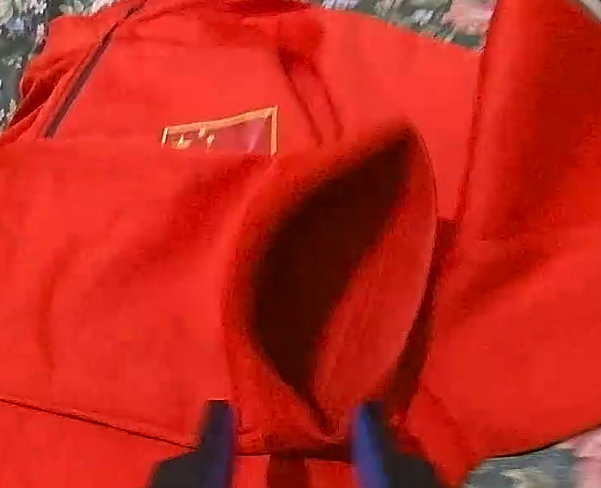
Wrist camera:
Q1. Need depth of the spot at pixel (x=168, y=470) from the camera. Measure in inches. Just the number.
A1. 3.4

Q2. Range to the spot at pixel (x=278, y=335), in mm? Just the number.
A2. 146

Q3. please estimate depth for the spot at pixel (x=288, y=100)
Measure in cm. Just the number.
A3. 21.4

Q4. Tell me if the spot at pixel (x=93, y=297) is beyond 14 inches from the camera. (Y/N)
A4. N.

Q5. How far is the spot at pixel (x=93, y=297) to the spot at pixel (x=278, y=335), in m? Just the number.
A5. 0.085

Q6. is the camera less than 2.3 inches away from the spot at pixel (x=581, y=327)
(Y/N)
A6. N.

